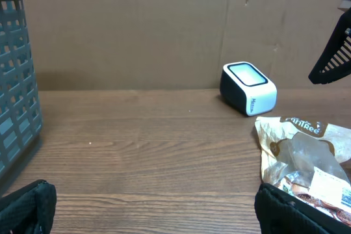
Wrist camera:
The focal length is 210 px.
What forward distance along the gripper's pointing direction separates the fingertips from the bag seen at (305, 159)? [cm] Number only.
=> 16.2
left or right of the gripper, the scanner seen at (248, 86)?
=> right
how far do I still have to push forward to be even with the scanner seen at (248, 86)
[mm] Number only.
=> 378
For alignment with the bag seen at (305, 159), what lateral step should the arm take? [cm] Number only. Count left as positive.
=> -20.9
